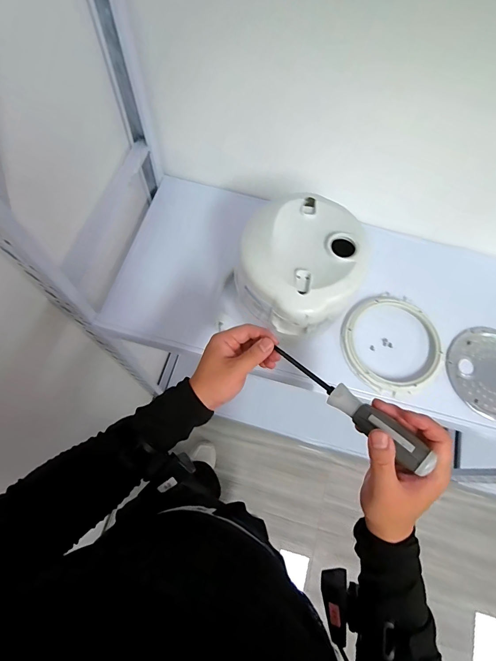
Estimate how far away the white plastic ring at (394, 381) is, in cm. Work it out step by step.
Edge pixels: (340, 344), (441, 344)
True span across the line of sight ≈ 20.0 cm
Span in the image = 441 − 340 = 101 px
Focal length ≈ 350 px
Depth = focal length × true span ÷ span in the image = 350 × 20.0 ÷ 101 = 69.3 cm
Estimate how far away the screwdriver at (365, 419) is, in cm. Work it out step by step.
Edge pixels: (277, 347), (426, 476)
True span across the line of sight ≈ 21.3 cm
Span in the image = √((426 − 277)² + (476 − 347)²) = 197 px
Depth = focal length × true span ÷ span in the image = 350 × 21.3 ÷ 197 = 37.8 cm
